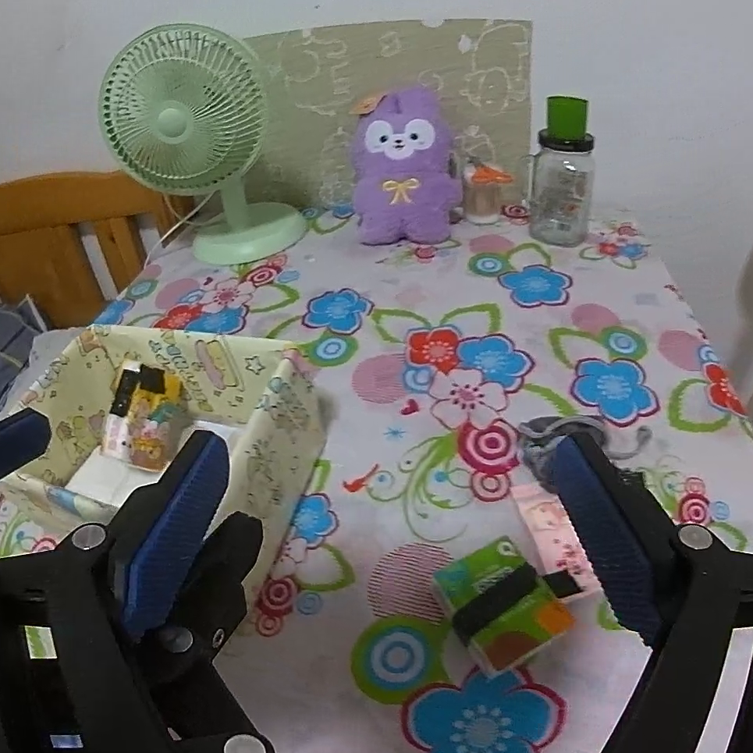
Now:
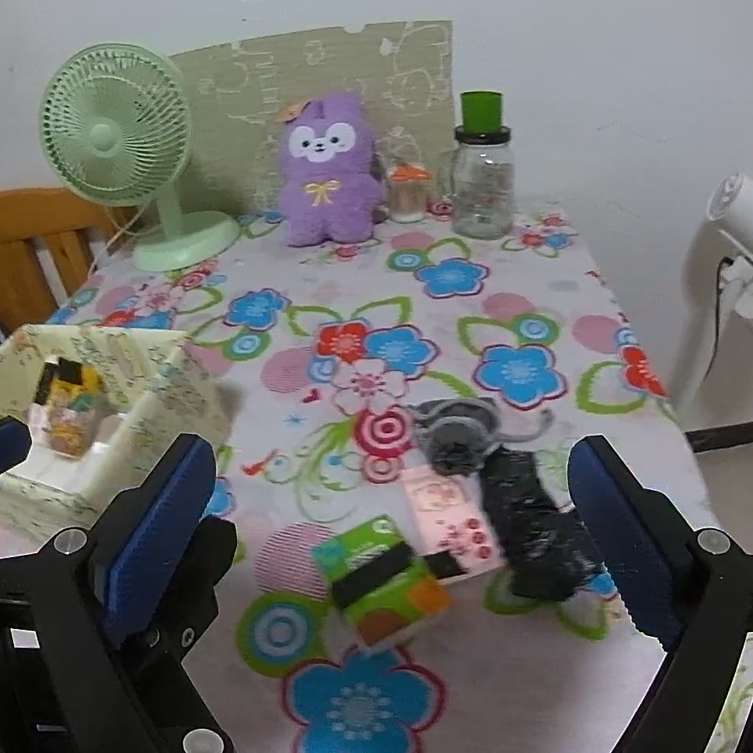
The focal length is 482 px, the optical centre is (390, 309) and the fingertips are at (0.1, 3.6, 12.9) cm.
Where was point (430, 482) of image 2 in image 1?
[542, 500]
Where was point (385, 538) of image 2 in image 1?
[509, 560]
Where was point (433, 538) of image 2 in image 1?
[551, 557]
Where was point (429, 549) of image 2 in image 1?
[547, 569]
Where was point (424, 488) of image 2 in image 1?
[537, 506]
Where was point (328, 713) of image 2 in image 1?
[451, 737]
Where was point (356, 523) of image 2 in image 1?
[477, 544]
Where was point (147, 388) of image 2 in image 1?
[258, 405]
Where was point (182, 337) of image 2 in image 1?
[286, 348]
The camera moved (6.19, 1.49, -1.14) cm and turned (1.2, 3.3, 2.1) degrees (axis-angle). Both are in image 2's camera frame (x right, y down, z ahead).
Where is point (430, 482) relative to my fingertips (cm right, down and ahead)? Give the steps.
Match in image 1: (542, 500)
Lens distortion: too large to triangulate
Estimated depth ≈ 30.5 cm
Right of the camera ≈ 2.7 cm
Down from the camera ≈ 11.5 cm
From the fingertips = (right, down, depth) - fingertips = (2.7, 11.5, 30.5) - (0.1, 3.6, 12.9) = (2.6, 7.9, 17.6) cm
Between the fingers? no
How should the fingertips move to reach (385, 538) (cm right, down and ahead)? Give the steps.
Match in image 1: (509, 560)
Lens distortion: too large to triangulate
Estimated depth ≈ 25.4 cm
Right of the camera ≈ -0.3 cm
Down from the camera ≈ 13.2 cm
From the fingertips = (right, down, depth) - fingertips = (-0.3, 13.2, 25.4) - (0.1, 3.6, 12.9) = (-0.4, 9.6, 12.5) cm
Between the fingers? no
